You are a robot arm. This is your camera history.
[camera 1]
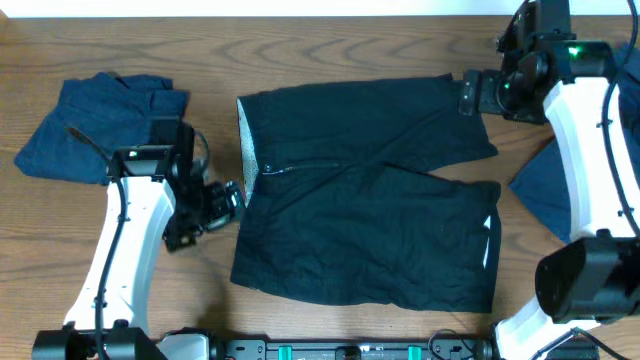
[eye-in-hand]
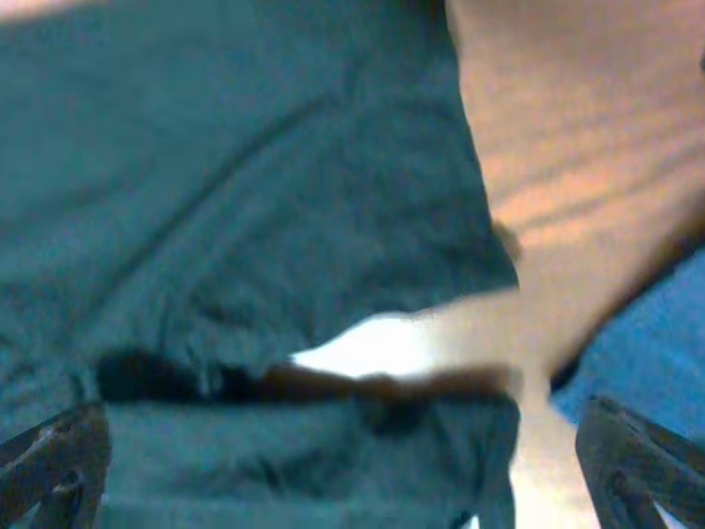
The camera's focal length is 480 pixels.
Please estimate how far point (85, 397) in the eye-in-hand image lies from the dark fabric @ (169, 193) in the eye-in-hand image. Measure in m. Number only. 0.147
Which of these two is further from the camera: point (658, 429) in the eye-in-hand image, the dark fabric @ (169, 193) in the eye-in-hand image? dark fabric @ (169, 193) in the eye-in-hand image
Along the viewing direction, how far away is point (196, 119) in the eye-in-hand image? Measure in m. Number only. 0.281
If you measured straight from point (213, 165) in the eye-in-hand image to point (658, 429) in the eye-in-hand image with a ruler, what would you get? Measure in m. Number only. 0.260
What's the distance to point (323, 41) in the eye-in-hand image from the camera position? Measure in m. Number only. 0.269
